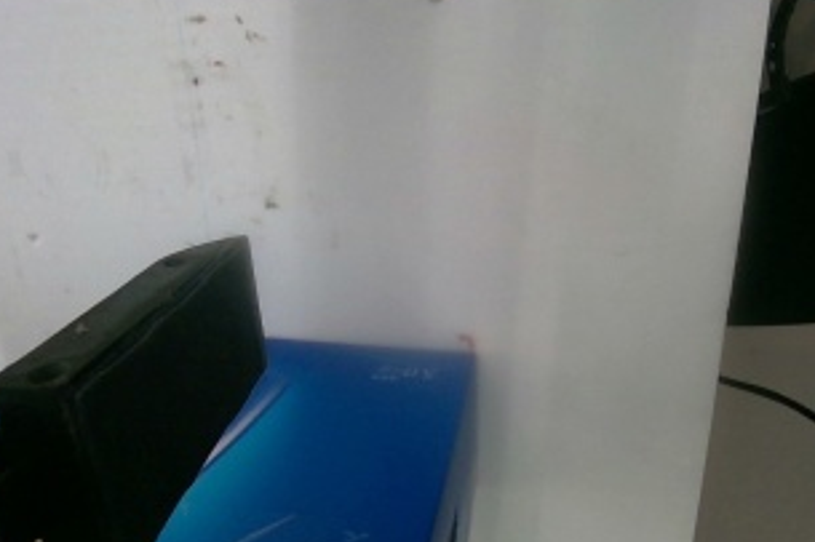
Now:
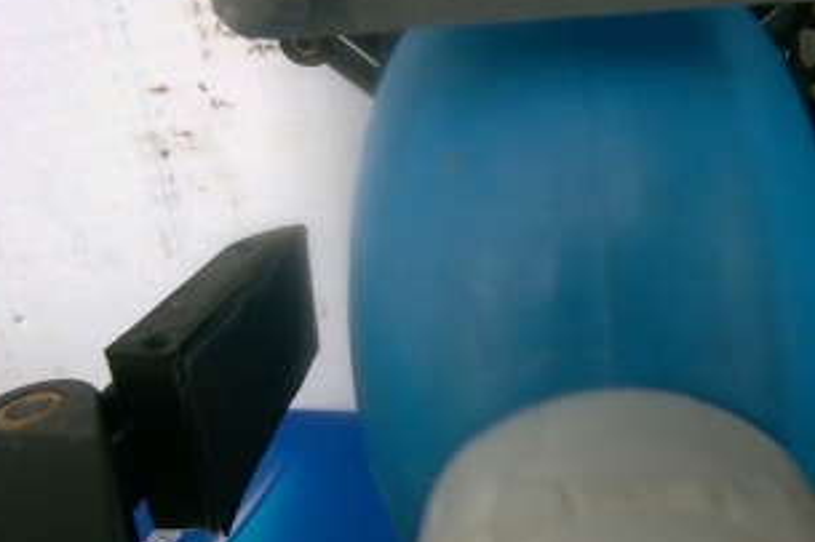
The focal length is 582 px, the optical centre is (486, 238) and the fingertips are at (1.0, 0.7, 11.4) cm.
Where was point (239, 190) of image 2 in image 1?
[264, 121]
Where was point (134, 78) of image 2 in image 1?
[174, 7]
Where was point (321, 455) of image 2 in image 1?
[323, 378]
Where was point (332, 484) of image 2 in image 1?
[334, 401]
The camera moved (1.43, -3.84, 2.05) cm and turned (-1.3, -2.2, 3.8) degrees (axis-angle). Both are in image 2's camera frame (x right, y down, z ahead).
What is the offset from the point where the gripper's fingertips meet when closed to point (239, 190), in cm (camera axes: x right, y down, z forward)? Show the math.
Same point in image 1: (264, 121)
Lens distortion: small
Corrected for the turn = (264, 121) rotated by (1.3, 2.2, -3.8) degrees = (281, 123)
Parallax in y = 123 − 190 = -67 px
Pixels from centre = 123 − 238 = -115 px
Depth = (focal length × move down − pixels from centre × move ahead) / parallax = (582 × (-3.84) − (-115) × 2.05) / (-67) = (-2234.88 − (-235.75)) / (-67) = -1999.13 / (-67) = 29.8 cm
Right of the camera = (x − centre x) × depth / focal length = (239 − 486) × 29.8 / 582 = -12.6 cm
Down from the camera = (y − centre y) × depth / focal length = (190 − 238) × 29.8 / 582 = -2.5 cm
From the fingertips = (right, down, depth) − fingertips = (-12.6, -2.5, 29.8) − (1.0, 0.7, 11.4) = (-13.6, -3.2, 18.4) cm
Between the fingers? no
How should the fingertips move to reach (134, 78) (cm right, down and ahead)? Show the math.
Same point in image 1: (174, 7)
Lens distortion: small
Corrected for the turn = (174, 7) rotated by (1.3, 2.2, -3.8) degrees = (185, 17)
Parallax in y = 17 − 78 = -61 px
Pixels from centre = 17 − 238 = -221 px
Depth = (focal length × move down − pixels from centre × move ahead) / parallax = (582 × (-3.84) − (-221) × 2.05) / (-61) = (-2234.88 − (-453.05)) / (-61) = -1781.83 / (-61) = 29.2 cm
Right of the camera ≈ -17.8 cm
Down from the camera ≈ -8.1 cm
From the fingertips = (right, down, depth) − fingertips = (-17.8, -8.1, 29.2) − (1.0, 0.7, 11.4) = (-18.8, -8.8, 17.8) cm
Between the fingers? no
